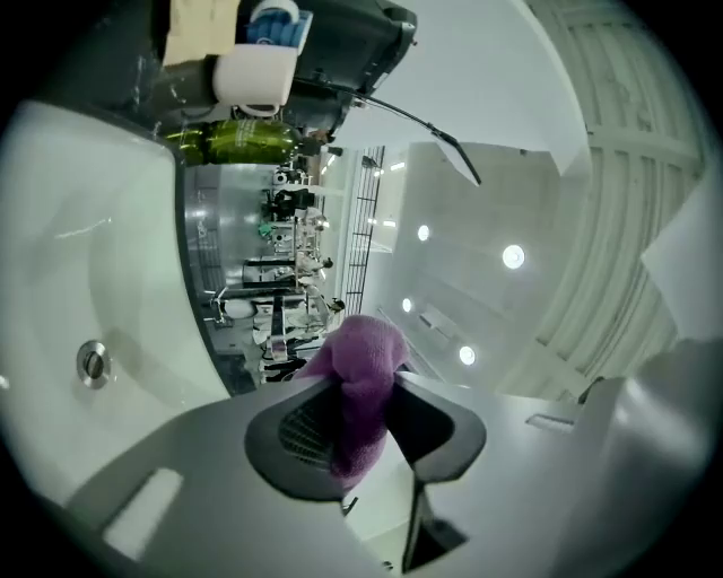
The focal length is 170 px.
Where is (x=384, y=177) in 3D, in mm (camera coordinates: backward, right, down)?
(-5207, 867, -3855)

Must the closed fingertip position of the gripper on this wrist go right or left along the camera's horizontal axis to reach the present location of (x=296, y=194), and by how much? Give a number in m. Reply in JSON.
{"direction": "left", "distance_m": 1.356}

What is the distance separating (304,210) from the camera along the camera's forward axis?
3570 millimetres

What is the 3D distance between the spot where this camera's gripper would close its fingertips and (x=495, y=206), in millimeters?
5488

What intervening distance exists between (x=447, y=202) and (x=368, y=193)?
260.2cm

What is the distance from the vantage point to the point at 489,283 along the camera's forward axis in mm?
3866

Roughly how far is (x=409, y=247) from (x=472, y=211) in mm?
2552

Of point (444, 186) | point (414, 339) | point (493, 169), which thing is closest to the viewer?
point (493, 169)

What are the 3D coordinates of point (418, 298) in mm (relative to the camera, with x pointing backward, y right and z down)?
(-6147, 2196, 310)

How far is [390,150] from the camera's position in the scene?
470.0 cm

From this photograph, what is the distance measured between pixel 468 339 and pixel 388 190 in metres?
5.43

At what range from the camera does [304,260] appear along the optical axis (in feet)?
11.24

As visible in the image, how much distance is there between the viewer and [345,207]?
17.338ft

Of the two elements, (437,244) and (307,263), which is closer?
(307,263)

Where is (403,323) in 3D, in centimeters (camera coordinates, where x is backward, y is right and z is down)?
(-673.2, 180.1, 134.6)

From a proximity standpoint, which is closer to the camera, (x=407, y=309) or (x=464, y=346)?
(x=464, y=346)

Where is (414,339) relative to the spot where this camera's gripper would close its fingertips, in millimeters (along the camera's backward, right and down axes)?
(-6069, 2061, 1805)

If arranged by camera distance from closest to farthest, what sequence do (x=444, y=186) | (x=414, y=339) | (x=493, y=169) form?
(x=493, y=169)
(x=444, y=186)
(x=414, y=339)

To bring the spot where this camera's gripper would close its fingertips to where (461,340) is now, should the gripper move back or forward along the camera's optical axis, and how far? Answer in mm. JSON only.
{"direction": "forward", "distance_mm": 4366}

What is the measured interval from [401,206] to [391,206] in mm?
374

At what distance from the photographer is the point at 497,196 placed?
345.5 cm

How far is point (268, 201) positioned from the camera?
128.43 inches

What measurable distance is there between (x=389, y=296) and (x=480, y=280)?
12.701 ft

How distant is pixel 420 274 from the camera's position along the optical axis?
19.779 feet

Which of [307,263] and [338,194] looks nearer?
[307,263]

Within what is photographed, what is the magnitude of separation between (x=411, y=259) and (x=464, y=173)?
549.4cm

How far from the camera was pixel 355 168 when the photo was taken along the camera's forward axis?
473.8 centimetres
